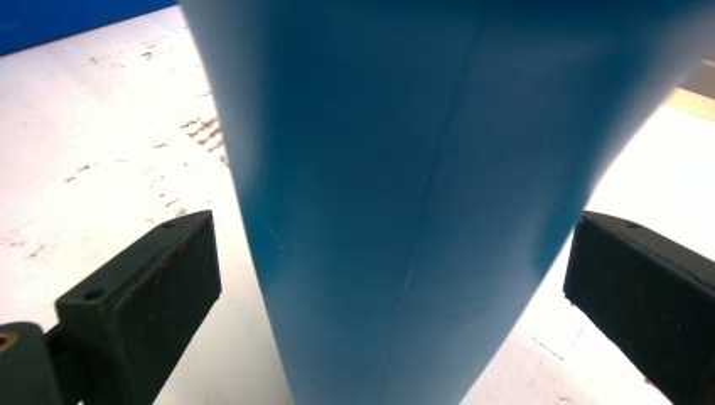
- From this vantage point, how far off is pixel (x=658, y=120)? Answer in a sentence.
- Along the camera's viewing axis, pixel (x=658, y=120) is 27.8 cm out.
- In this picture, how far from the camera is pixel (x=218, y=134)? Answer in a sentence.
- The camera is separated from pixel (x=218, y=134) by 24.7 cm.
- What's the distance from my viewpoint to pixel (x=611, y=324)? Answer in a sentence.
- From where the picture was taken, pixel (x=611, y=324) is about 7.8 cm away.
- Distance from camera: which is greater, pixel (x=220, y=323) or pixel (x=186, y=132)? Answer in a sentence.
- When pixel (x=220, y=323) and pixel (x=186, y=132) are compared by camera distance, the farther is pixel (x=186, y=132).
